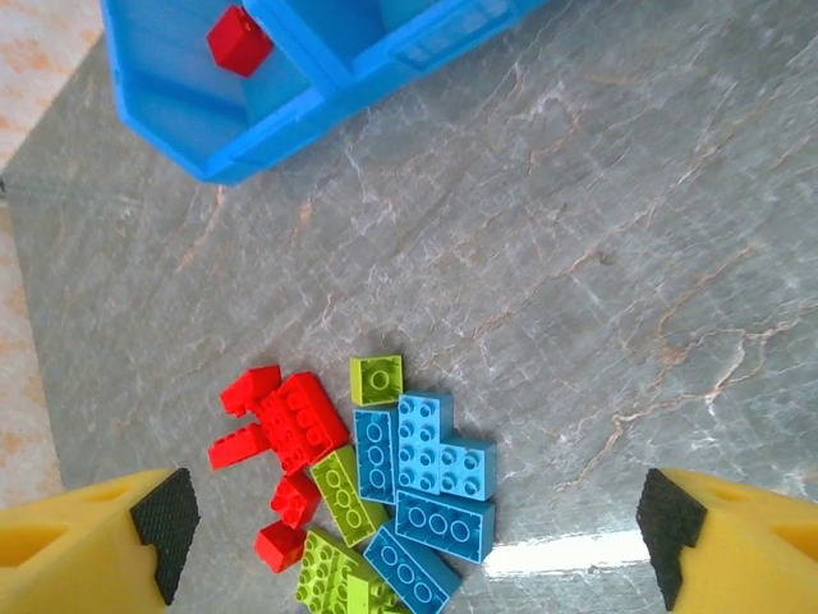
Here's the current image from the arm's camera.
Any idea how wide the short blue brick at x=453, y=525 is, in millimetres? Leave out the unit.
36
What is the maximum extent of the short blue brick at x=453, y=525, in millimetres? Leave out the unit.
67
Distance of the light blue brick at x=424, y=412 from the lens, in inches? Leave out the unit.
12.9
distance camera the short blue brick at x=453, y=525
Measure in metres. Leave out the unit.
0.315
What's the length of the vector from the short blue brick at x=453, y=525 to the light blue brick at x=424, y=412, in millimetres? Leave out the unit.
72
